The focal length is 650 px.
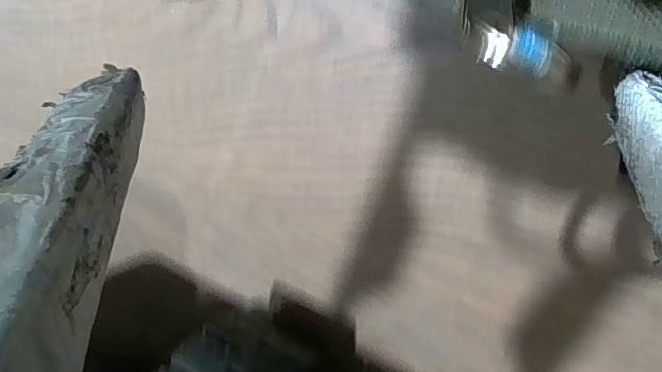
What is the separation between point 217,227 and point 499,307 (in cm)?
17.1

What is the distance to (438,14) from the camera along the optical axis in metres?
0.280

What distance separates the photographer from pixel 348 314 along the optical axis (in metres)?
0.365

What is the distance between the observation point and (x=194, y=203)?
0.391m

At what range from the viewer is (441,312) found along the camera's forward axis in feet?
1.101

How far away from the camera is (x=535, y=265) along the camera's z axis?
0.301m

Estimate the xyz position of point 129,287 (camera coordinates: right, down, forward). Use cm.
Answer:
(-14.0, 7.0, 45.1)

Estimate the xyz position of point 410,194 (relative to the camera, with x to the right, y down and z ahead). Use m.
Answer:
(0.040, 0.004, 0.318)

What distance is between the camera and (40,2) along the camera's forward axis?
0.394 meters

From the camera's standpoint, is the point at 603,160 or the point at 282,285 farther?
the point at 282,285

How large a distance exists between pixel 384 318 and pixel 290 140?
110 millimetres

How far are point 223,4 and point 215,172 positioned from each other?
99 millimetres

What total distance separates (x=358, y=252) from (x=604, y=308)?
0.123 meters

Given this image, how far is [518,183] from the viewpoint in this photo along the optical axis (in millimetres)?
290

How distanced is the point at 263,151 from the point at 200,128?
0.044 meters

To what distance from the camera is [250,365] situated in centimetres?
31.4

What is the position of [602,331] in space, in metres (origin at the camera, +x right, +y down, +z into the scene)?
(0.125, 0.066, 0.297)

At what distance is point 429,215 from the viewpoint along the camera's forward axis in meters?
0.318

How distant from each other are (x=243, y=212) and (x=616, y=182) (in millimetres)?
202

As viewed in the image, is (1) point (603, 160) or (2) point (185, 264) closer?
(1) point (603, 160)
